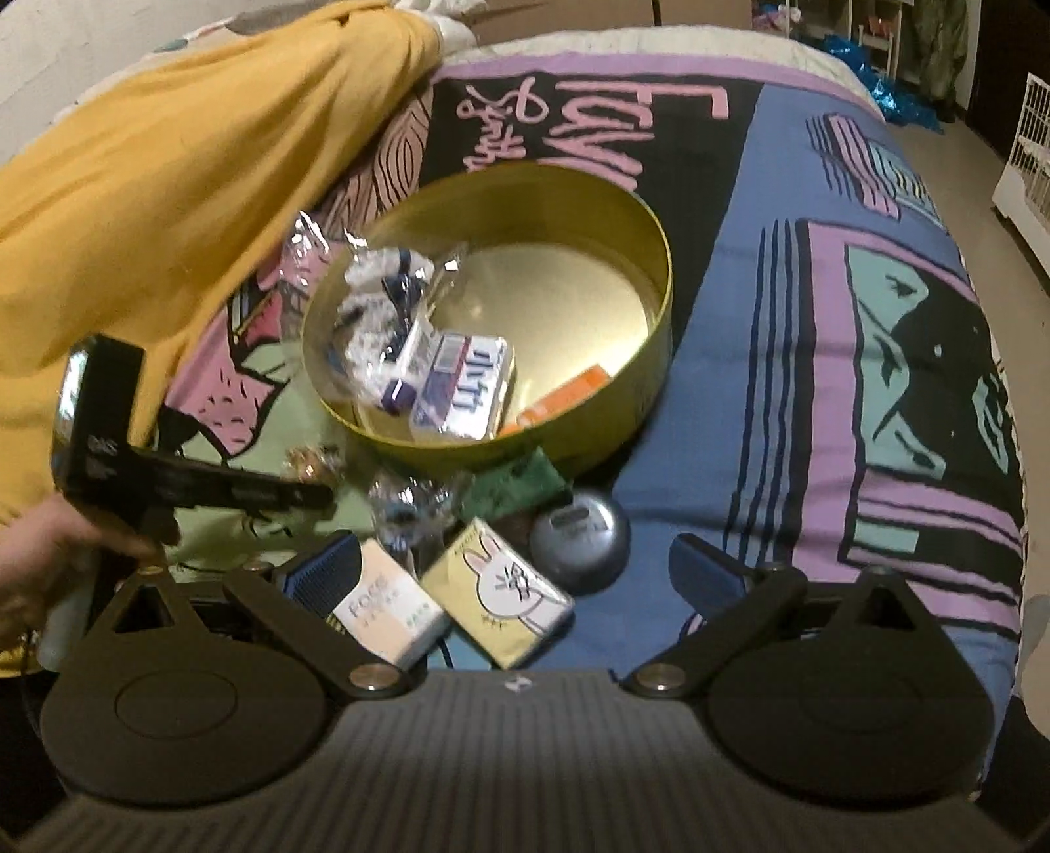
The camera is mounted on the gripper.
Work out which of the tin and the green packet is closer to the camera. green packet
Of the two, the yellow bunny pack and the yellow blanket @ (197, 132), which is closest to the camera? yellow bunny pack
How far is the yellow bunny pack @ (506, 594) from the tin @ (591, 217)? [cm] 31.0
